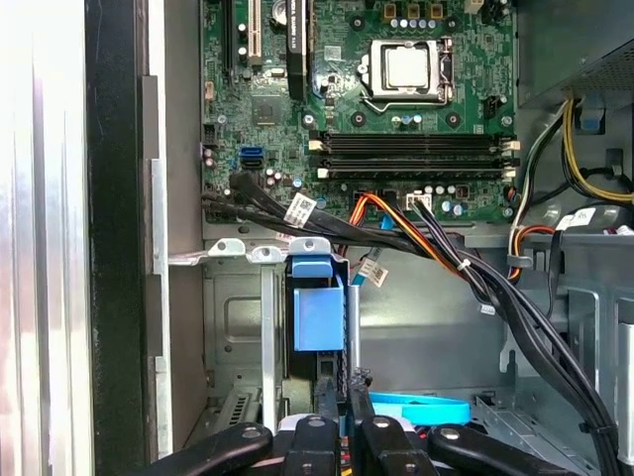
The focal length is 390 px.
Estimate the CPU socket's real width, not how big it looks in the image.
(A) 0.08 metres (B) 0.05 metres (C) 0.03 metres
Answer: B
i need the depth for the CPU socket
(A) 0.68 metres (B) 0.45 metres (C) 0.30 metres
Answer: C
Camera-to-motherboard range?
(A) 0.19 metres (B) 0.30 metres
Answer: B
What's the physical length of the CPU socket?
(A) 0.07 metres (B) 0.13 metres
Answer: A
